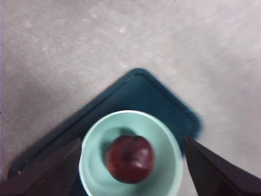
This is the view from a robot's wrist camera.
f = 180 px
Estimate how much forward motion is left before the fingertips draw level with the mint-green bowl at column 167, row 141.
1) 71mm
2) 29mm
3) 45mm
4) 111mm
4
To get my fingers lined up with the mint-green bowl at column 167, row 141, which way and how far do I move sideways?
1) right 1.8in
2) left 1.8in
1
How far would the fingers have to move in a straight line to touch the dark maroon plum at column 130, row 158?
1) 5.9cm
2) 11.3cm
2
